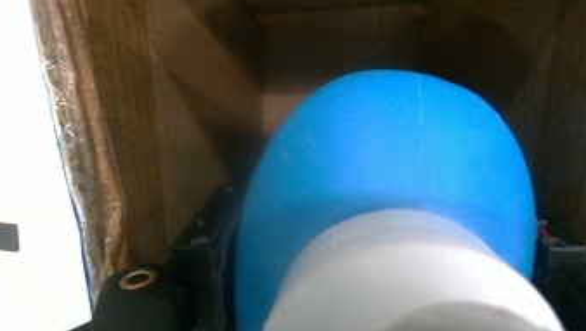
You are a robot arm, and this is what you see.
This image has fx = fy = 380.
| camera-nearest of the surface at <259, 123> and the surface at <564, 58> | The surface at <564, 58> |
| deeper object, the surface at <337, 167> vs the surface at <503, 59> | The surface at <503, 59> |
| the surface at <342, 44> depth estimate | 22.0 cm |
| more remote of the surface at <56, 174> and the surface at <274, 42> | The surface at <56, 174> |
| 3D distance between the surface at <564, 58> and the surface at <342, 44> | 13.8 cm |
